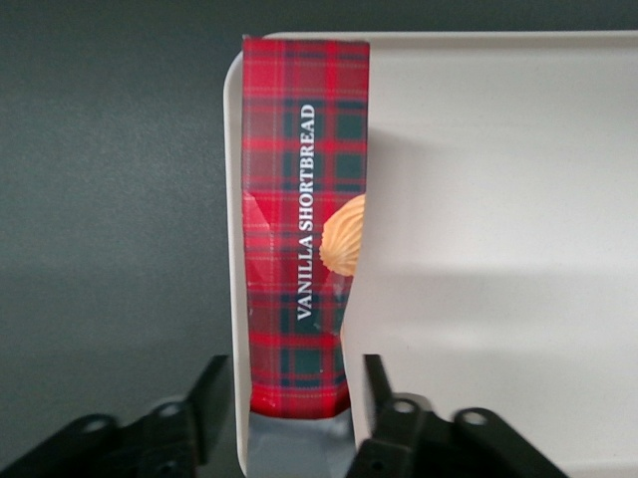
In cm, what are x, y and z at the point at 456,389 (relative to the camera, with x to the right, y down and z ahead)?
(8.1, 8.8, 23.3)

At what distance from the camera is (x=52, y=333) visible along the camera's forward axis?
0.221 metres

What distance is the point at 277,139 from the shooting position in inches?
4.78

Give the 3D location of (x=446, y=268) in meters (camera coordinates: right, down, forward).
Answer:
(0.074, 0.014, 0.230)

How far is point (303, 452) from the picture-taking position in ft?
0.407

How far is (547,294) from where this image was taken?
9.20 inches

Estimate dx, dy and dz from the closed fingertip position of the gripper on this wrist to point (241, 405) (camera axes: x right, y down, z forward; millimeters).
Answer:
(-34, 41, 59)

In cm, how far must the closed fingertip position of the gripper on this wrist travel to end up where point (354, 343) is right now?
7.3

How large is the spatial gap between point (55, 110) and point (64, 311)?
11.4 cm

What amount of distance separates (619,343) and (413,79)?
0.672 feet

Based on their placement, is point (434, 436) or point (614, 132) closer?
point (434, 436)

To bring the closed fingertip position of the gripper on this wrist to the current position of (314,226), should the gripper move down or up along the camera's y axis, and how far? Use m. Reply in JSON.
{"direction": "up", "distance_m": 0.058}

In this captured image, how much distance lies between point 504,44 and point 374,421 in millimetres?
219

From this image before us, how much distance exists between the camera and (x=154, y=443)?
94 millimetres

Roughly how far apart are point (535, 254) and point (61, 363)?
0.942 ft

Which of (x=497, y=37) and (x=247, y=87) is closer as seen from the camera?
(x=247, y=87)

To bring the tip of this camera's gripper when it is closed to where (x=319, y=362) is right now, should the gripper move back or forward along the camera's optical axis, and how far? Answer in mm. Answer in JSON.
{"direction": "back", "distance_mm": 40}

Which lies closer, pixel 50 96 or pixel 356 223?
pixel 356 223

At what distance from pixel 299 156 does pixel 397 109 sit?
0.124 m

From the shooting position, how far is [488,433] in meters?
0.097

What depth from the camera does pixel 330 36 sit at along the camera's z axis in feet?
0.721

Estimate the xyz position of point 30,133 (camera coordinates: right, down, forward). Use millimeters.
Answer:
(-164, -62, 216)

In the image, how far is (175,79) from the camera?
0.219 metres

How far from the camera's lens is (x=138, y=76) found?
0.716 ft

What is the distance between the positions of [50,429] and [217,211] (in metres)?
0.160
